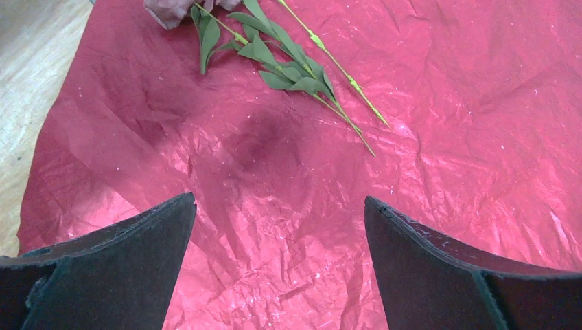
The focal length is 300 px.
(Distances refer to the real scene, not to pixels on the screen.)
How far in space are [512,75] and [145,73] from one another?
14.27 inches

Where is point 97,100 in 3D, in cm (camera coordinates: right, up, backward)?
(-15.5, 5.3, -23.5)

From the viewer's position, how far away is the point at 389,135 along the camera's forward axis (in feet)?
0.946

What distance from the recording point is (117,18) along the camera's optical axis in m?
0.248

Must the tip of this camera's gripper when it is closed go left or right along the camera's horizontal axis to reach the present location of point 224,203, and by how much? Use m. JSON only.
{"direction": "left", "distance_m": 0.052}

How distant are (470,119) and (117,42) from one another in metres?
0.338

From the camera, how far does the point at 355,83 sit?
0.920 feet

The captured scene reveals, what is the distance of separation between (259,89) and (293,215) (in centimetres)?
11.8

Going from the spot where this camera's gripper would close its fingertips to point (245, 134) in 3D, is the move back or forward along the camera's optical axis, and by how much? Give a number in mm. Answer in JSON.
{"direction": "forward", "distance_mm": 115}

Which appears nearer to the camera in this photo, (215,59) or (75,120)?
(75,120)

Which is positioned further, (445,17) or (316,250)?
(445,17)

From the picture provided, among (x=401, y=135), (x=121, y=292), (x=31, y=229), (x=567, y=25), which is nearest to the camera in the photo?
(x=121, y=292)

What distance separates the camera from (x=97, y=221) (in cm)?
22.9

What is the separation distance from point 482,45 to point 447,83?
0.192 feet

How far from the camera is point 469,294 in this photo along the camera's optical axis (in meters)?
0.062

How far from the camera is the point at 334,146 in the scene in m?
0.279

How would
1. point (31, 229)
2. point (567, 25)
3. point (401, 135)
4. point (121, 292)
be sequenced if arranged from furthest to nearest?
point (567, 25)
point (401, 135)
point (31, 229)
point (121, 292)

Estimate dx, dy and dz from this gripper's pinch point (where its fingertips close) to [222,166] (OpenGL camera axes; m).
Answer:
(-0.053, 0.018, -0.111)

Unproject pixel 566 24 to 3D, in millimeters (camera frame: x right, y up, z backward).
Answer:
(302, 155, -321)

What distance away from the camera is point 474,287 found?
0.197 feet

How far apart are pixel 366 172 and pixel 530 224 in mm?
185

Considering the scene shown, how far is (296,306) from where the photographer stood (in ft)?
0.891

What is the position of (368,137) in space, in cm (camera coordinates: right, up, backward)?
(7.5, 2.8, -28.5)

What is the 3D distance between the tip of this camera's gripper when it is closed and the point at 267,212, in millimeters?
122

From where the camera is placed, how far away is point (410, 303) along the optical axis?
92 mm

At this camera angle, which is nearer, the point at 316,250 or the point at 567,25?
the point at 316,250

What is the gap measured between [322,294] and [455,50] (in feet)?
0.908
